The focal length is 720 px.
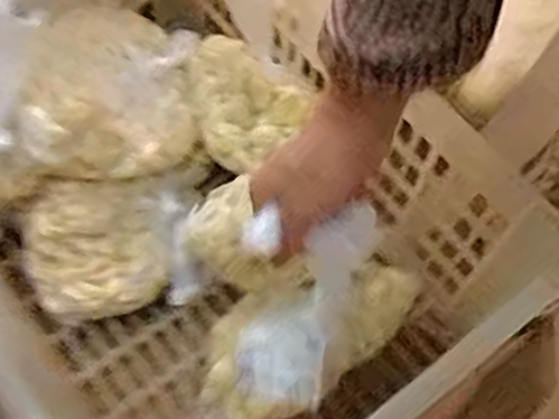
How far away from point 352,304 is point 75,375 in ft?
0.82

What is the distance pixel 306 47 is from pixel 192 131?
0.422 feet

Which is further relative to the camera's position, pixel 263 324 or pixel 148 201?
pixel 148 201

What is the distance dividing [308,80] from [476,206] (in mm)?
238

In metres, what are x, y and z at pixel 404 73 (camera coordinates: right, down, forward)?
(0.063, -0.068, 0.367)

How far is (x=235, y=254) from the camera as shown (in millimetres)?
542

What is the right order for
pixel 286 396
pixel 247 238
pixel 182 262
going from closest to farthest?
pixel 247 238 < pixel 286 396 < pixel 182 262

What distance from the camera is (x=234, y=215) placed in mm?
523

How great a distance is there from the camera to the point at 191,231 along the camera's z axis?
21.25 inches

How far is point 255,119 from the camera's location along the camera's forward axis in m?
0.62

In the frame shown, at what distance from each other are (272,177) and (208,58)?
25.8 centimetres

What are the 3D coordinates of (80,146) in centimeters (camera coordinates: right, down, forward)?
(-16.3, -5.2, 58.4)

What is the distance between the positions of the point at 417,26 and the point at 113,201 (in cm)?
34.5

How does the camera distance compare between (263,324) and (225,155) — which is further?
(225,155)

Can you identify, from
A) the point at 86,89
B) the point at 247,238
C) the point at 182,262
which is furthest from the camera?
the point at 182,262

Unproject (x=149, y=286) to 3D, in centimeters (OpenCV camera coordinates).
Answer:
(-11.4, 6.7, 63.2)

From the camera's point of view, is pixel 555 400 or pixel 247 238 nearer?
pixel 247 238

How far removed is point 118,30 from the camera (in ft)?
2.15

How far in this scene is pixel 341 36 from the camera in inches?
14.39

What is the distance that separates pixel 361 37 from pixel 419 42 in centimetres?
2.8

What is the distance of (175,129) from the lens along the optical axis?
0.63 metres

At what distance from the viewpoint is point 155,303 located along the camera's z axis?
0.64m

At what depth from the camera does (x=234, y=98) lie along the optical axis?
0.62 metres
